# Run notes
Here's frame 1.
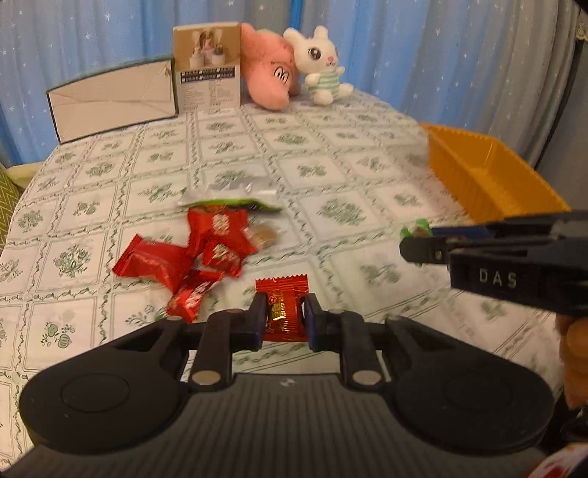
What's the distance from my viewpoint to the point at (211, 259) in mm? Estimated at 217 mm.
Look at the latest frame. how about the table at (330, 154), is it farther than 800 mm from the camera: No.
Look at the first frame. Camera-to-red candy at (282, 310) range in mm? 144 mm or so.
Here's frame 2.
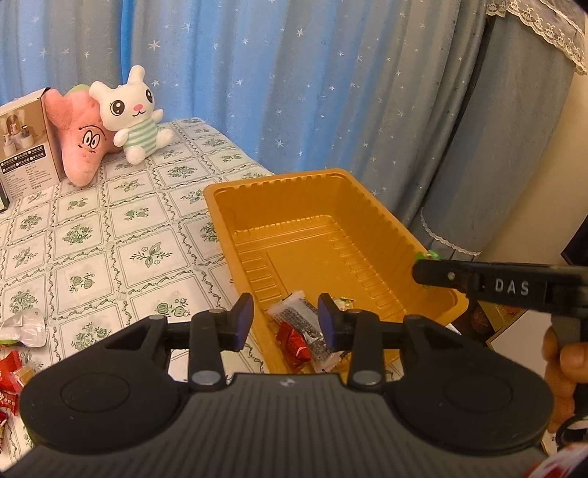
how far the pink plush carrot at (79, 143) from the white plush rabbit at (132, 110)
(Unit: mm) Close to 121 mm.
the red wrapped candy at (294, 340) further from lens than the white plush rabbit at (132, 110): No.
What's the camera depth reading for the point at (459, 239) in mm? Estimated at 1024 mm.
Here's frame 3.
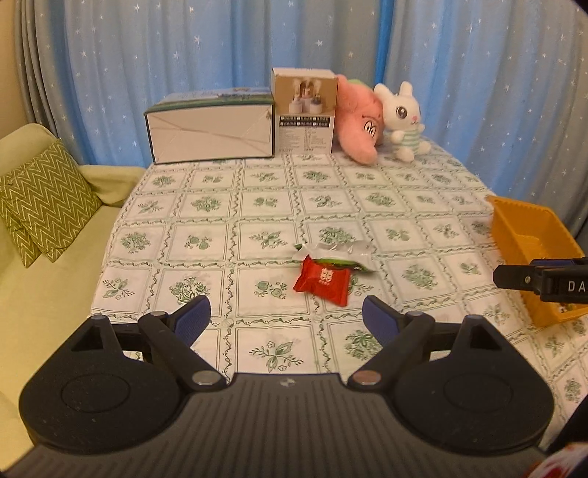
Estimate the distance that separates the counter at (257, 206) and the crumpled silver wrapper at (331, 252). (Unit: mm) Looks like 157 mm.
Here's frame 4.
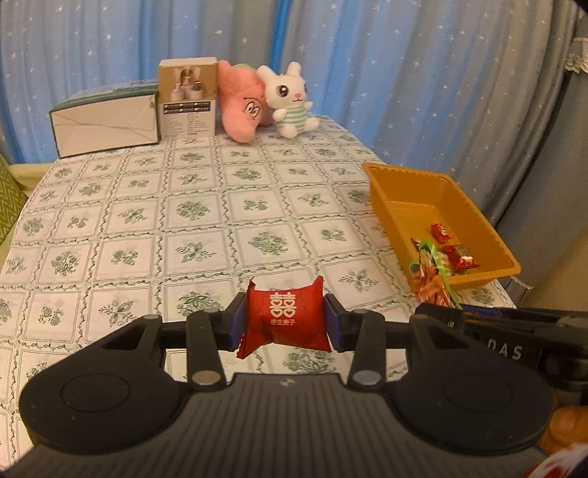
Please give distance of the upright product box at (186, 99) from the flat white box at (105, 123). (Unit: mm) Around 196 mm.
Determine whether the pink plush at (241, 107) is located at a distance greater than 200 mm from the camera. Yes.
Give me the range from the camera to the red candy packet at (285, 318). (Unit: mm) The depth is 134 mm.
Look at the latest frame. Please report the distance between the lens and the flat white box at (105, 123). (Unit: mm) About 477 mm.
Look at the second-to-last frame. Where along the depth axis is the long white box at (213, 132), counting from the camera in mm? The depth is 528 mm.
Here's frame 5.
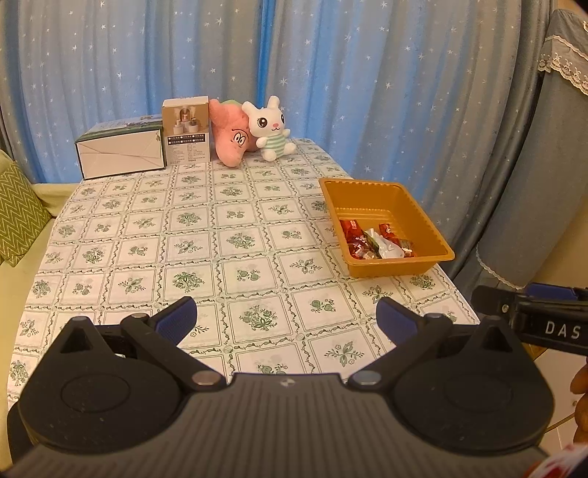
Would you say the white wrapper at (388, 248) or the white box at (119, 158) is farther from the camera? the white box
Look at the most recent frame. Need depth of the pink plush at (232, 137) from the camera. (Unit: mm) Around 748 mm.
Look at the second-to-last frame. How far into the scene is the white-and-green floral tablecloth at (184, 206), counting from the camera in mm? Estimated at 412 mm.
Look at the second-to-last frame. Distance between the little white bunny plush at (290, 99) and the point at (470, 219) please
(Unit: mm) 463 mm
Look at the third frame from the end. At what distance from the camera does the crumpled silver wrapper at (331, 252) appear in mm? Somewhere near 345 mm.
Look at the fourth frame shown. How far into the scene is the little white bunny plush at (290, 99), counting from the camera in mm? The camera is 586 mm from the little white bunny plush at (290, 99).
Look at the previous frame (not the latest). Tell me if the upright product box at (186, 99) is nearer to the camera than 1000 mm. Yes.
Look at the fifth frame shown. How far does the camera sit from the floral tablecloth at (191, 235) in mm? 515 mm or so.
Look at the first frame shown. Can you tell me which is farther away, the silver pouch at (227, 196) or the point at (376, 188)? That's the point at (376, 188).
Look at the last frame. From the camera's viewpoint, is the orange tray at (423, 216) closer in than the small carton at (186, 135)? Yes.
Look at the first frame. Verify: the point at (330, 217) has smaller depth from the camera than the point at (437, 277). No.
